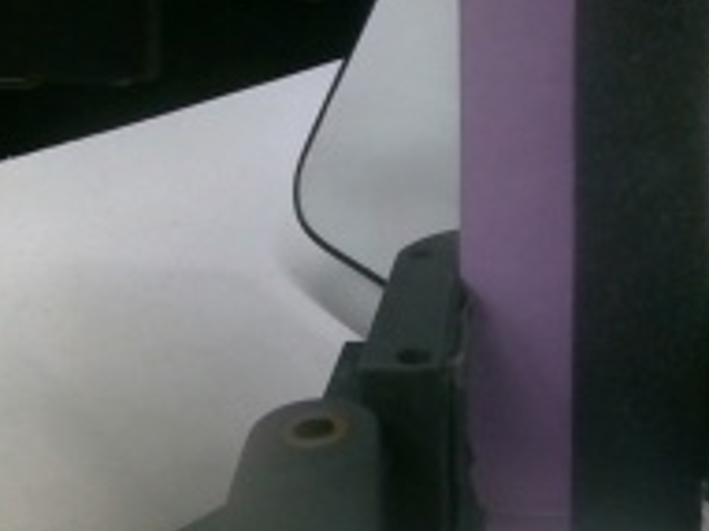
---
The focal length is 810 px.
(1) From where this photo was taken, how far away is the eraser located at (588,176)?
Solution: 2.8 inches
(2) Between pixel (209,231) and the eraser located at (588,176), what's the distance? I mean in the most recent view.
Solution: 13.2 inches
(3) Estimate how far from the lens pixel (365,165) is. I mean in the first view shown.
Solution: 12.1 inches
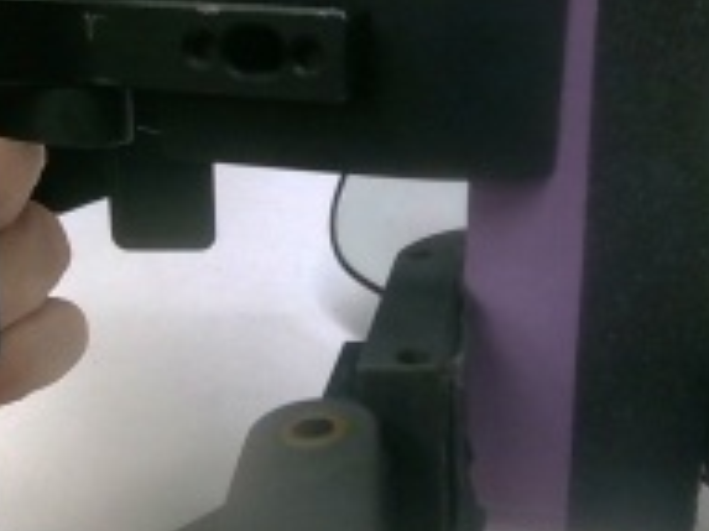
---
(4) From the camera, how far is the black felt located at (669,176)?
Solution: 2.8 inches
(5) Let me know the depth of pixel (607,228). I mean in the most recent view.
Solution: 2.9 inches
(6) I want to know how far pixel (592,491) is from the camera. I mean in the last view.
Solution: 3.2 inches
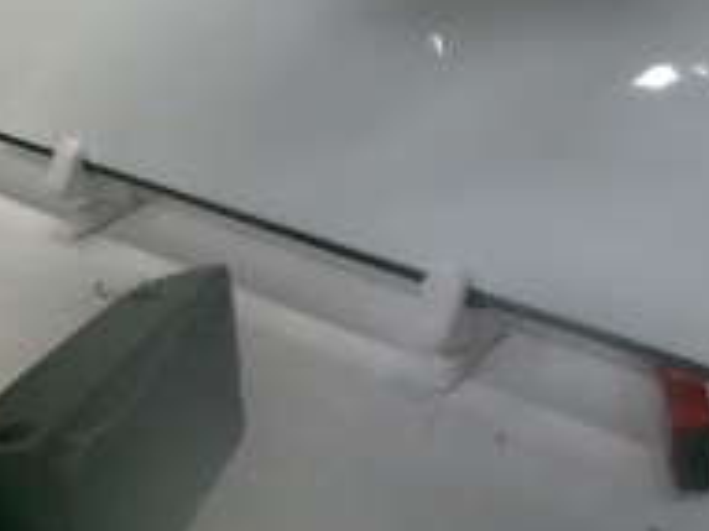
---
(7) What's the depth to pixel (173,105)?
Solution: 11.3 inches
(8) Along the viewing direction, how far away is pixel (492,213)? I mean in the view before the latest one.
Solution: 3.0 inches
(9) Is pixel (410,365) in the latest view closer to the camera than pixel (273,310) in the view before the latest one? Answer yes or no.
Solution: yes
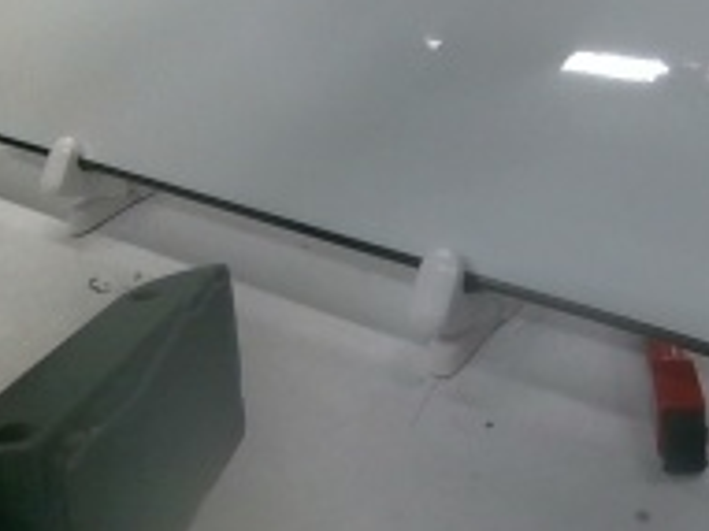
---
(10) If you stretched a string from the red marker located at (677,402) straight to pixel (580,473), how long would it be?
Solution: 1.2 inches
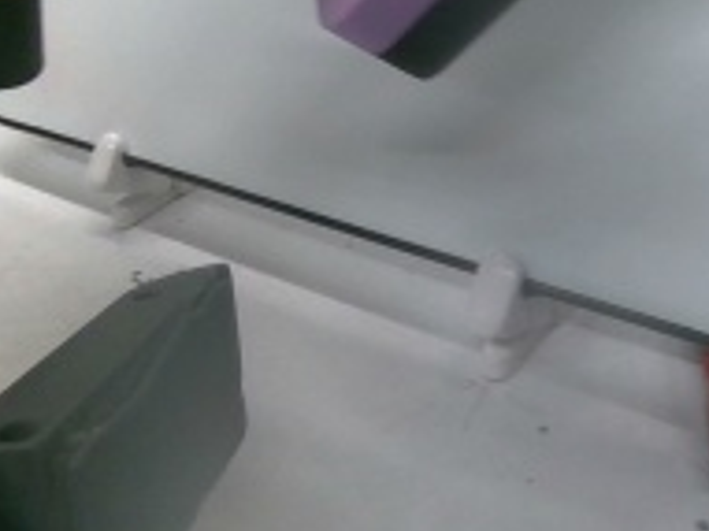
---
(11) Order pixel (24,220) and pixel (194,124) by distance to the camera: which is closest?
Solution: pixel (194,124)
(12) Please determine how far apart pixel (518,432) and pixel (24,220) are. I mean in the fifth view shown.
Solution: 9.0 inches
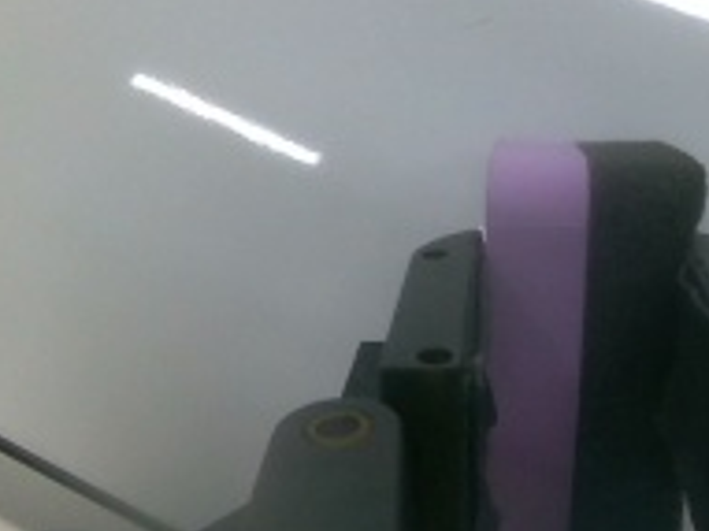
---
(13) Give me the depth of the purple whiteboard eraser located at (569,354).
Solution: 3.9 inches
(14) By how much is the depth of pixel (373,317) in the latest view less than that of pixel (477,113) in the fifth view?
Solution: 2.3 inches
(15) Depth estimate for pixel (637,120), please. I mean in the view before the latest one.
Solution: 7.5 inches
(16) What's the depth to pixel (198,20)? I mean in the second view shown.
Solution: 3.1 inches
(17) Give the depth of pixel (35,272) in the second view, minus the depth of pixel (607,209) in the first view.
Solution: 3.6 inches
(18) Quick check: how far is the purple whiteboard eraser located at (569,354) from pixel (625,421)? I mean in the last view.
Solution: 0.5 inches
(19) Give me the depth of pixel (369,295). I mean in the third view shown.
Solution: 10.4 inches
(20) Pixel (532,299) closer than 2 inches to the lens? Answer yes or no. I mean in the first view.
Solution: no
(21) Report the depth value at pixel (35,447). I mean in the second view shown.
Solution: 12.4 inches
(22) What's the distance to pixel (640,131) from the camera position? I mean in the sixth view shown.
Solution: 5.7 inches
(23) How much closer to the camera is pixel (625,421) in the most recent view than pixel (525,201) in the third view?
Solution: 4.2 inches
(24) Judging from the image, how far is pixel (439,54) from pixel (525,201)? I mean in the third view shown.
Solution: 2.0 inches
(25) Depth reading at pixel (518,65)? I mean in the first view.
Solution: 2.8 inches
